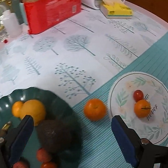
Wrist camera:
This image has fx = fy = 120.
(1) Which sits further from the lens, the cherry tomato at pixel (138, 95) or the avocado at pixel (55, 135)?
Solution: Of the avocado at pixel (55, 135) and the cherry tomato at pixel (138, 95), the one with the larger depth is the cherry tomato.
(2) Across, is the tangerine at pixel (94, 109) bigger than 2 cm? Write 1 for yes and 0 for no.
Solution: 1
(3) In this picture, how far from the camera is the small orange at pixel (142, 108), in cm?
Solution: The distance between the camera and the small orange at pixel (142, 108) comes out to 20.9 cm.
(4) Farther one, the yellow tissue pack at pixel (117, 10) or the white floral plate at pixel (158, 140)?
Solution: Depth comparison of the yellow tissue pack at pixel (117, 10) and the white floral plate at pixel (158, 140): the farther is the yellow tissue pack.
